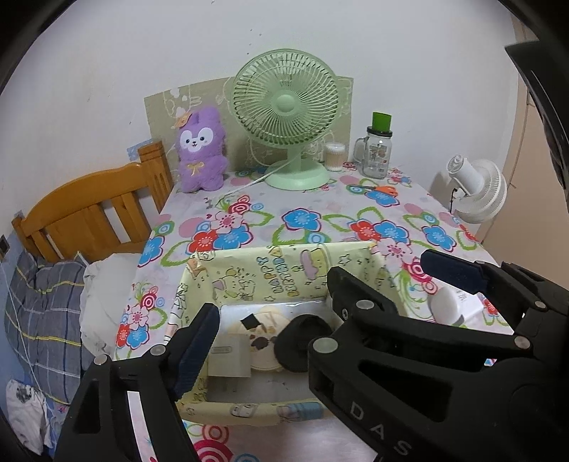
Give an estimate of the distance between the spot at (x=234, y=204) and the spot at (x=342, y=115). Report lengths in centimetres. Roughly is fine.
=> 42 centimetres
the depth at the spot at (x=275, y=120) in centimetres? Roughly is fine.
=> 36 centimetres
Which lies at the greater depth: the spot at (x=234, y=204) or the spot at (x=342, y=115)?
=> The spot at (x=342, y=115)
